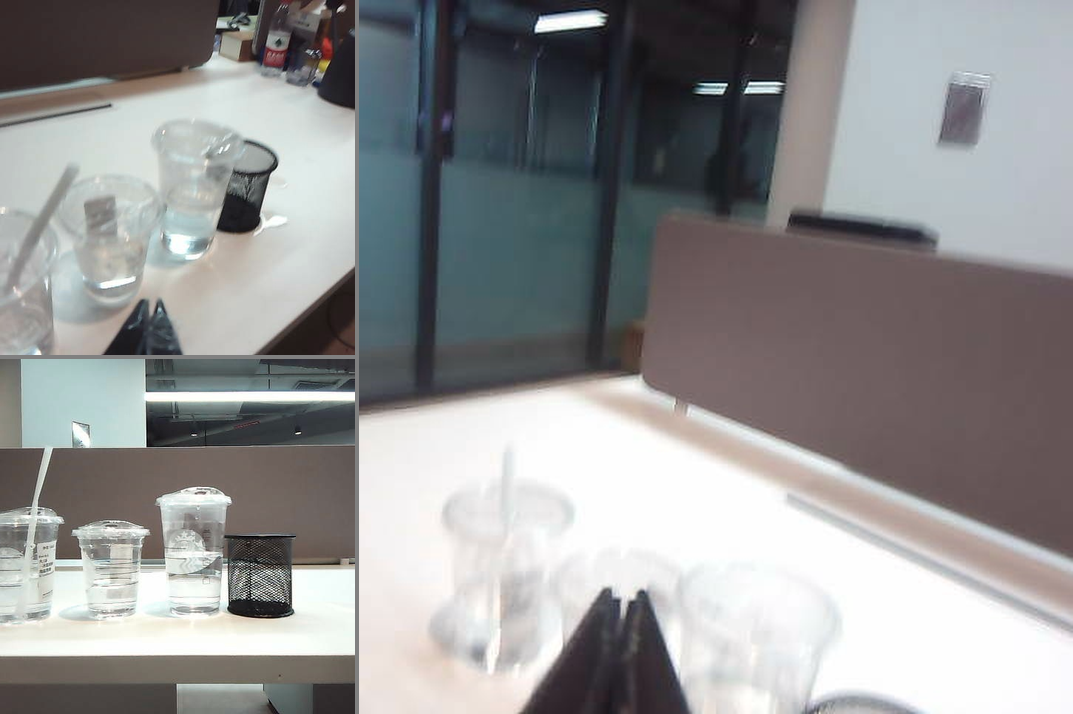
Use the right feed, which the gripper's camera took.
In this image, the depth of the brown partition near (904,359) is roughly 0.89 meters.
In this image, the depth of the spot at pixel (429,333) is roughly 2.96 meters.
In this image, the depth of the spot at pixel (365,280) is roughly 2.73 meters.
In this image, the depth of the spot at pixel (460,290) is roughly 3.04 meters.
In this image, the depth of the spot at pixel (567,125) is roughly 3.20 meters.
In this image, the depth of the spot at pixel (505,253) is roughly 3.14 meters.
